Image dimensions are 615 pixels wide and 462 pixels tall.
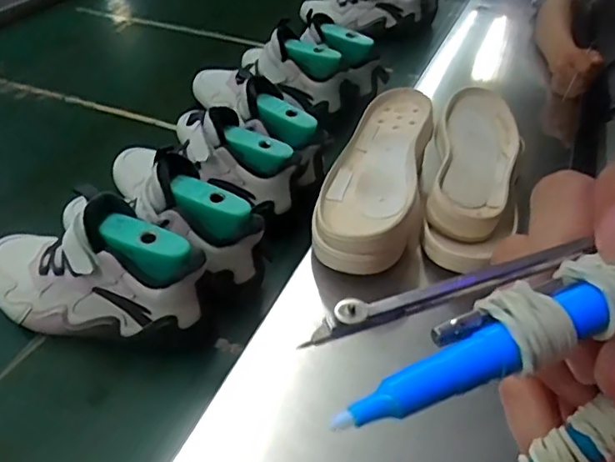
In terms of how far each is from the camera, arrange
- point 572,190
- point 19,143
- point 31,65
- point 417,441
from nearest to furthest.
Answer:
point 572,190, point 417,441, point 19,143, point 31,65

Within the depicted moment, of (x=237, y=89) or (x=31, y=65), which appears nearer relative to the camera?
(x=237, y=89)

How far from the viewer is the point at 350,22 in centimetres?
99.0

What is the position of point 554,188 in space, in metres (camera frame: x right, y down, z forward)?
(0.063, -0.011, 0.143)

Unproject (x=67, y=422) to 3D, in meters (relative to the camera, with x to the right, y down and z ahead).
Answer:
(-0.188, 0.150, 0.442)

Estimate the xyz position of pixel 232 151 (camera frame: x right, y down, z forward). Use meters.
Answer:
(-0.077, -0.081, 0.574)

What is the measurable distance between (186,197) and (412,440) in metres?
0.269

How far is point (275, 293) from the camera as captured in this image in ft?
1.863

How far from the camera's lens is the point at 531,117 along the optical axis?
33.78 inches

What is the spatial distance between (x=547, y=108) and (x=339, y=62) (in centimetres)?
33.4

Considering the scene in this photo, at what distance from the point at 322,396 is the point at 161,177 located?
22.8cm

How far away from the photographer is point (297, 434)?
41.1 cm

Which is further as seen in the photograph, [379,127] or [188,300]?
[379,127]

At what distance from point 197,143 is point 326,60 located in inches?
9.13

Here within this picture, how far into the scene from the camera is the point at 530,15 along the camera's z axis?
1016mm

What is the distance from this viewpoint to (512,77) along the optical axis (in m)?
1.084

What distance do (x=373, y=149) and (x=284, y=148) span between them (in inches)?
3.95

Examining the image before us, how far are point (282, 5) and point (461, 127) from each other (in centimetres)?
57.6

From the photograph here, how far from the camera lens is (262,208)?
589 millimetres

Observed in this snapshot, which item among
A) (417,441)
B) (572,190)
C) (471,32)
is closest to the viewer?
(572,190)

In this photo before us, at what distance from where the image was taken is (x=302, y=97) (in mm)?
753

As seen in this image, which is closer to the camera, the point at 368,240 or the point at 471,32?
the point at 368,240

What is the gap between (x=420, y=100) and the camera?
63.7cm
